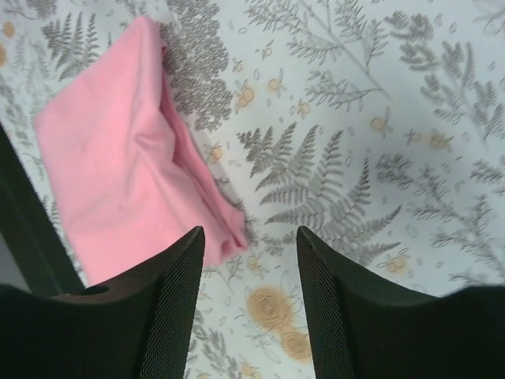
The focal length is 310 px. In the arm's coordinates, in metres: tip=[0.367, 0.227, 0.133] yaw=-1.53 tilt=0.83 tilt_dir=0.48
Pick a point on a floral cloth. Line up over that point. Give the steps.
Floral cloth: pixel (344, 118)
Going straight down, the gripper lands at: (312, 197)
Gap right in the image ≈ 0.024 m
Gap up in the image ≈ 0.063 m
Image right, in the arm's axes = (cos(yaw), sin(yaw)) = (cos(-1.53), sin(-1.53)) = (0.041, -0.999)
Image up, in the arm's axes = (-sin(yaw), cos(yaw)) = (0.999, 0.041)
Move = gap right · image right + gap up · image up = 0.024 · (0.041, -0.999) + 0.063 · (0.999, 0.041) = (0.064, -0.021) m
New position = tip + move = (0.367, 0.227) + (0.064, -0.021) = (0.431, 0.206) m
Distance to move = √(0.064² + (-0.021)²) = 0.067 m
Lined up before the move (within 0.02 m)? 0.067 ≥ 0.02, so no
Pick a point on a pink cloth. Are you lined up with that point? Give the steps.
Pink cloth: pixel (134, 185)
Going straight down, the gripper lands at: (312, 197)
Gap right in the image ≈ -0.154 m
Gap up in the image ≈ 0.006 m
Image right, in the arm's axes = (cos(yaw), sin(yaw)) = (cos(-1.53), sin(-1.53)) = (0.041, -0.999)
Image up, in the arm's axes = (-sin(yaw), cos(yaw)) = (0.999, 0.041)
Move = gap right · image right + gap up · image up = -0.154 · (0.041, -0.999) + 0.006 · (0.999, 0.041) = (0.000, 0.154) m
New position = tip + move = (0.367, 0.227) + (0.000, 0.154) = (0.367, 0.381) m
Distance to move = √(0.000² + 0.154²) = 0.154 m
Lined up (within 0.02 m)? 0.154 ≥ 0.02, so no
